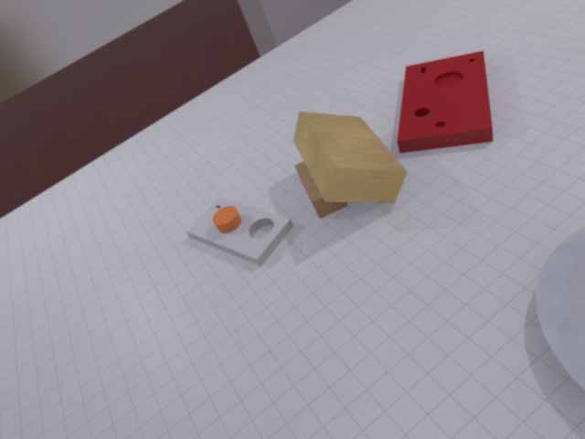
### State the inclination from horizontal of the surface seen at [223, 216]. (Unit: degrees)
0 deg.

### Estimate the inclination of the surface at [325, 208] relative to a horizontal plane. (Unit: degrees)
90 deg.

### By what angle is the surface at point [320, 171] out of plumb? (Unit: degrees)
32 deg.

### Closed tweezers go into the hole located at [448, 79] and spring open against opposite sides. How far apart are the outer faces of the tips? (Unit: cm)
3 centimetres.

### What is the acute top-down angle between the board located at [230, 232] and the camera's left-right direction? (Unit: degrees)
37 deg.

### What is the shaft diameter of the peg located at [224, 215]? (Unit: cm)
3 centimetres.

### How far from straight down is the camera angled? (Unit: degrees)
49 deg.

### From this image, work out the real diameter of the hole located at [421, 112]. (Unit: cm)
2 centimetres.

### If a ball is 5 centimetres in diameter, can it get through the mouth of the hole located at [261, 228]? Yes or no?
No.

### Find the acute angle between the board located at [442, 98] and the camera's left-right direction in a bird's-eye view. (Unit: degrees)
76 deg.

